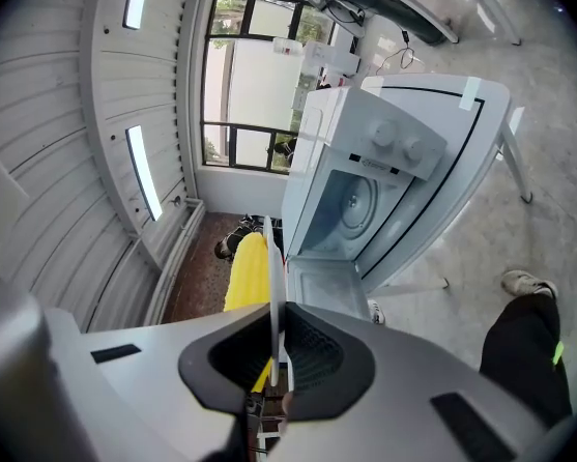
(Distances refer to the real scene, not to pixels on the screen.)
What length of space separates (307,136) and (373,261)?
40.4cm

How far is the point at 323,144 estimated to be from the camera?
0.833ft

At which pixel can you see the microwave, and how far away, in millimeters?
(398, 140), 214 millimeters

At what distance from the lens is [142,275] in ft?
6.23

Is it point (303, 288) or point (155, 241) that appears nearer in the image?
point (303, 288)

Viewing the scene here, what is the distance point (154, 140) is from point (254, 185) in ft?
6.93

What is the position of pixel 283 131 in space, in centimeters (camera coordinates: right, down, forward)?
(-9.9, -203.6, 286.1)

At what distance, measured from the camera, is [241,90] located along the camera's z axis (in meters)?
2.26

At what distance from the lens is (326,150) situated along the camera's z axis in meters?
0.26

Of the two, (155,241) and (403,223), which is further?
(155,241)

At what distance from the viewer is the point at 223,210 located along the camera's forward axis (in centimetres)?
376.7

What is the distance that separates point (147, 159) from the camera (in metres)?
1.71

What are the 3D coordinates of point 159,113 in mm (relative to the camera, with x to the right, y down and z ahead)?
(-1976, -1799, 1616)

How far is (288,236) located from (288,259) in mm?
70

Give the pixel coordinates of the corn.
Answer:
(246, 270)

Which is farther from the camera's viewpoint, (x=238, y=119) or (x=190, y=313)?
(x=238, y=119)

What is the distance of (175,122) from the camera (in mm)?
2134

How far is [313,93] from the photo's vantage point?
1.050ft

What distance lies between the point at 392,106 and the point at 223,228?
3.72 metres

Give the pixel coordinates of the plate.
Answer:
[277, 275]
